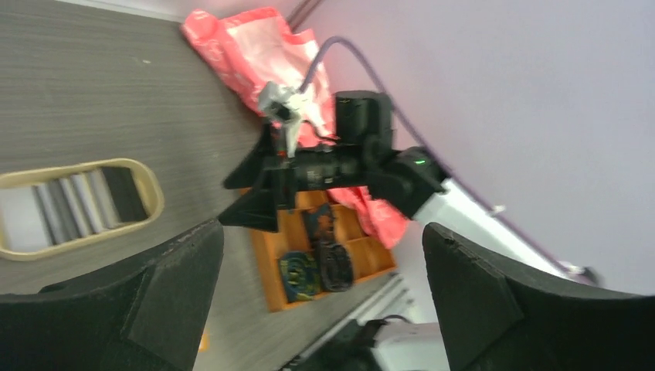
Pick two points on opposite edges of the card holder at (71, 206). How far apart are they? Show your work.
Real size ~ 10.6 cm
Opposite edges: (73, 166), (84, 245)
Size in the image = sqrt((84 - 73)**2 + (245 - 166)**2) = 80 px
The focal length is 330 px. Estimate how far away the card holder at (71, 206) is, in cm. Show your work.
Distance = focal length * real size / size in the image = 330 * 10.6 / 80 = 43.7 cm
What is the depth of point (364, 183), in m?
0.392
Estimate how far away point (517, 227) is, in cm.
65.5
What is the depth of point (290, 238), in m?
0.646
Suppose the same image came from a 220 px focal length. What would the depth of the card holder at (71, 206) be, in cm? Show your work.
Distance = focal length * real size / size in the image = 220 * 10.6 / 80 = 29.1 cm
